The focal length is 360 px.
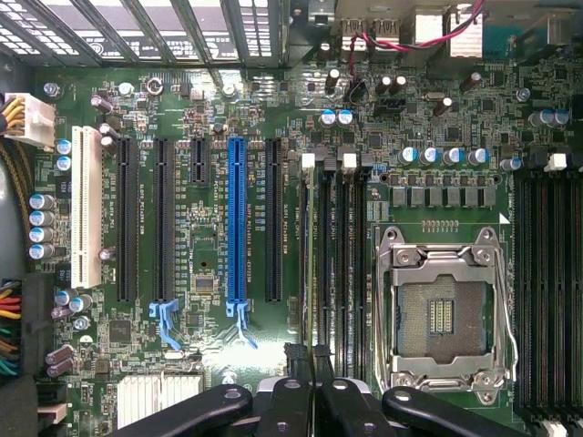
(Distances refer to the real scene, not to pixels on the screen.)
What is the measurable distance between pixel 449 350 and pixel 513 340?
0.121ft

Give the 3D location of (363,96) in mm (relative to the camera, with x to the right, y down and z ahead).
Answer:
(42, -73, 207)

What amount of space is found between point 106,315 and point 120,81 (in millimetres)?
134

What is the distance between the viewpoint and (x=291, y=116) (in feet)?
0.68

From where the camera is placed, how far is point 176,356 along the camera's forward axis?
0.20 meters

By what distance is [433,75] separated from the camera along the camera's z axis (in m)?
0.20

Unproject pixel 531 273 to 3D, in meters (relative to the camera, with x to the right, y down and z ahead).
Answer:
(0.140, 0.030, 0.206)

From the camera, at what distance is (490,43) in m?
0.20

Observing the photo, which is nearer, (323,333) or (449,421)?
(449,421)

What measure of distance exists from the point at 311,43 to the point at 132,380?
0.21 meters

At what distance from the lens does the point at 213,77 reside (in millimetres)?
205

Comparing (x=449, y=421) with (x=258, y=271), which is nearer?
(x=449, y=421)

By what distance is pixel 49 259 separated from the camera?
0.657 ft

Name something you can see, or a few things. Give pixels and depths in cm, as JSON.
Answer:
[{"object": "white latch", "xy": [308, 162], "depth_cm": 18.7}, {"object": "ram", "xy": [308, 255], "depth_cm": 19.9}]

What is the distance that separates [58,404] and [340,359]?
0.16m

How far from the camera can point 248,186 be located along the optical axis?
205 mm

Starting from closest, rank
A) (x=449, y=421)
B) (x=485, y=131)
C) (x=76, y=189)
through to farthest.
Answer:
(x=449, y=421)
(x=76, y=189)
(x=485, y=131)

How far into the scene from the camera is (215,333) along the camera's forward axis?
20.3cm
